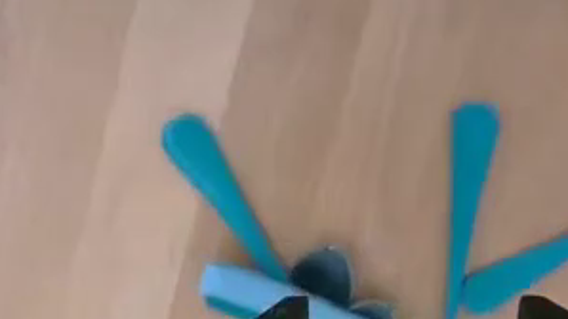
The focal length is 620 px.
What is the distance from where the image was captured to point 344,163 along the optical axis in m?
0.273

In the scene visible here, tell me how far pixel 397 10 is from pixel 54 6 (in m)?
0.144

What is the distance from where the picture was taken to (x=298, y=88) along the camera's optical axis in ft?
0.893

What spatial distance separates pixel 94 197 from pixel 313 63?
0.370 ft

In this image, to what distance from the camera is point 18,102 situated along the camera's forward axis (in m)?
0.282

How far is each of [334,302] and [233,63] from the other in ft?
0.369

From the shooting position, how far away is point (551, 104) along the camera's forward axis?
0.864 ft

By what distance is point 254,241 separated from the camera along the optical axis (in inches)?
10.88

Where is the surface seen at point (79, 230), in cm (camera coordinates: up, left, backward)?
(-3.2, 9.0, -28.4)

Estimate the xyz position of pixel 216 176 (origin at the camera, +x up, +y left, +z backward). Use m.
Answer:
(-0.008, 0.029, -0.276)

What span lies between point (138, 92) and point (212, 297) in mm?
93

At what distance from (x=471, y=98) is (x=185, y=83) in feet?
0.406

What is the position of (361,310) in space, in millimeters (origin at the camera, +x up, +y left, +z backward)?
(-67, -35, -270)

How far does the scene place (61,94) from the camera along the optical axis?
281 mm

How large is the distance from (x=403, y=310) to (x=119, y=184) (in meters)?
0.139

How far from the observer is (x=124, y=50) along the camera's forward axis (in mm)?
277

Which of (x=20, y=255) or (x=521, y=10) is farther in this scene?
(x=20, y=255)

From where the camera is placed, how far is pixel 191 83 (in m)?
0.276

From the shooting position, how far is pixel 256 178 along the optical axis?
10.87 inches
